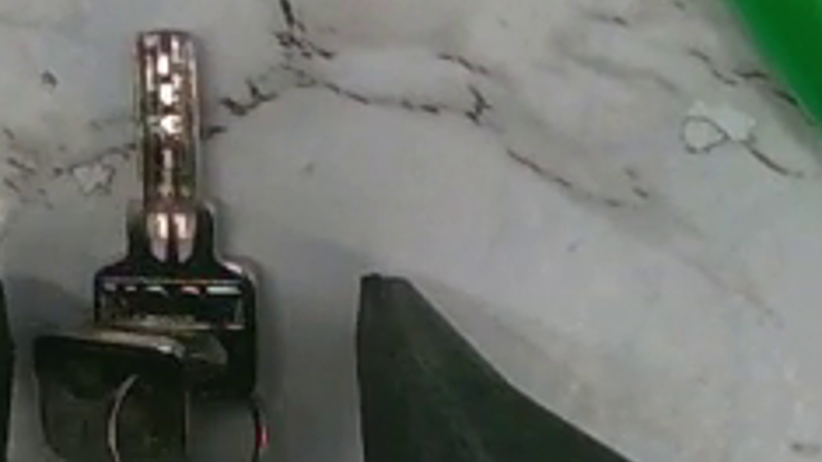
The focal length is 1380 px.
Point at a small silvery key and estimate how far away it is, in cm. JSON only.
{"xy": [169, 351], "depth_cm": 15.0}
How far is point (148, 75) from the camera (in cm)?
14.8
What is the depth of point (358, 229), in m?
0.15
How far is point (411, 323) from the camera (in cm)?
12.8
